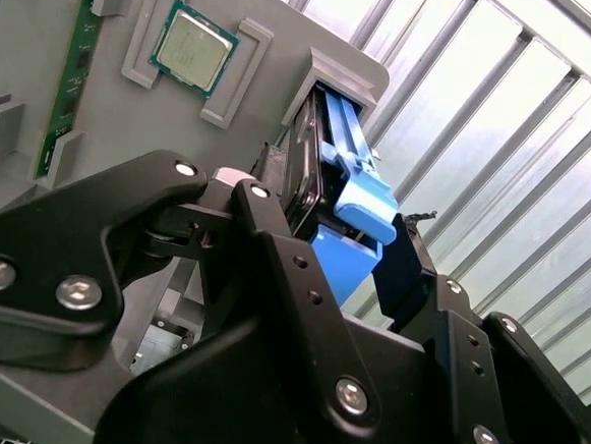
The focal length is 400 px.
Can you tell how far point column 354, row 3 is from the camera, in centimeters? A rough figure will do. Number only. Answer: 22
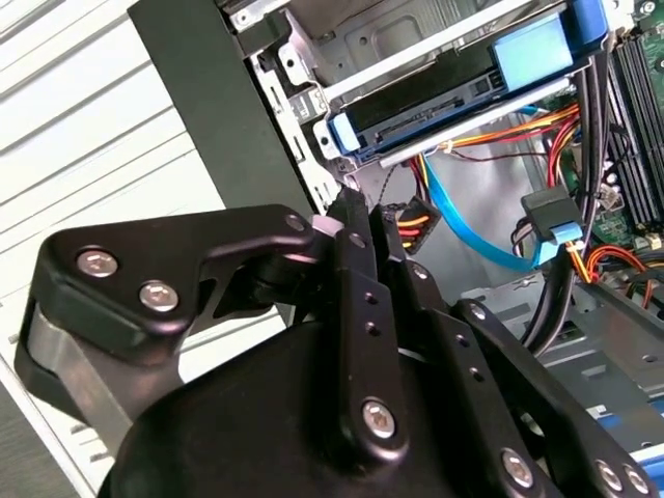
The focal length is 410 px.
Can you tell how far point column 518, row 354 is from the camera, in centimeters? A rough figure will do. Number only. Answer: 11
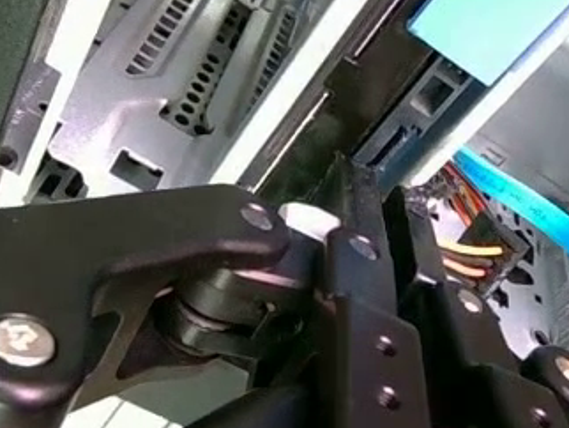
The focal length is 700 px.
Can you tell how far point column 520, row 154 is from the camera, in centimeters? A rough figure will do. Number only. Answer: 33
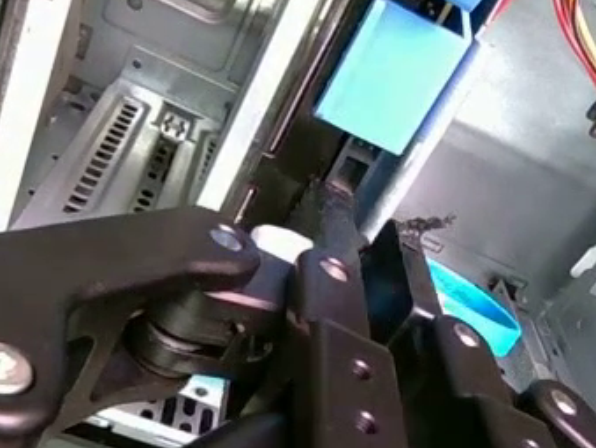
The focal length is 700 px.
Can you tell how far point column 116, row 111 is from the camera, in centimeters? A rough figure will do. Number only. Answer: 27
